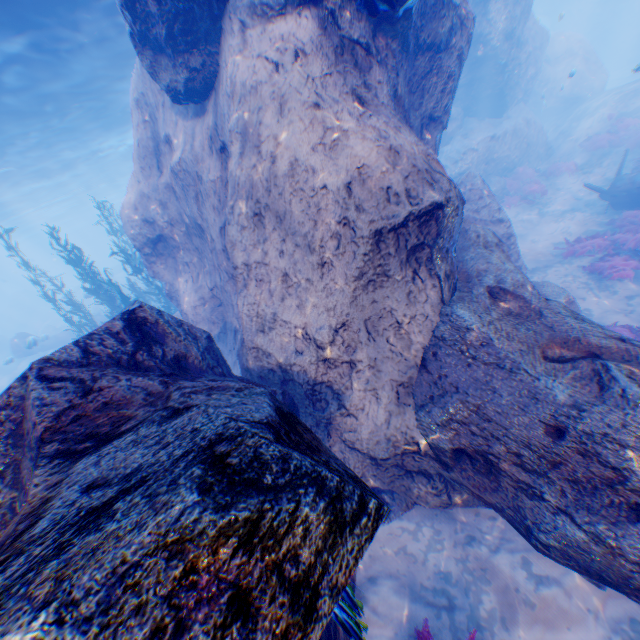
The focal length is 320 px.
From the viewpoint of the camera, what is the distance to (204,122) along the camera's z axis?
7.24 metres

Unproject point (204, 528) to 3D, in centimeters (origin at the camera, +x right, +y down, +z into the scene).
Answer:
(-49, 89, 136)

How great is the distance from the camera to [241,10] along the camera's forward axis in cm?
516

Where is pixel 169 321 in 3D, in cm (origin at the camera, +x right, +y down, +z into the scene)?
(-222, 2, 472)

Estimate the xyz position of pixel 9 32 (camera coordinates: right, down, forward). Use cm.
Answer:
(-948, -877, 977)

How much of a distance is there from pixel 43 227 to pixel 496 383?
69376 millimetres

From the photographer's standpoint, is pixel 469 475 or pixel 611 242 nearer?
pixel 469 475

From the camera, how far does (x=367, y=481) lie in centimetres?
543

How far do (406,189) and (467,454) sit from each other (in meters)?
3.79

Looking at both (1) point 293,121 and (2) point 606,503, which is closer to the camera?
(2) point 606,503

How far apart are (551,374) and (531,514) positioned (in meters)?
1.63

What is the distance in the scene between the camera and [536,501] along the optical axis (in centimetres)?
365

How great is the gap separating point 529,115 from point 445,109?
51.3 ft

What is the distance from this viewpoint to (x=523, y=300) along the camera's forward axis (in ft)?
16.6

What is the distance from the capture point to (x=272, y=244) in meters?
5.21

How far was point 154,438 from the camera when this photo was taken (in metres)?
2.17

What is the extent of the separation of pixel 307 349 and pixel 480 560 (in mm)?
3830

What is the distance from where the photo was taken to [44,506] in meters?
1.77

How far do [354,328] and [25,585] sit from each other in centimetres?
418

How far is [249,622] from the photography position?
123cm

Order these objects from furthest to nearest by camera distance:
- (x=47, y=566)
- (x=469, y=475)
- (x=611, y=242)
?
(x=611, y=242) → (x=469, y=475) → (x=47, y=566)

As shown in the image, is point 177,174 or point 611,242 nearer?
point 177,174

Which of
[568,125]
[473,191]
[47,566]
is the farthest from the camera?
[568,125]
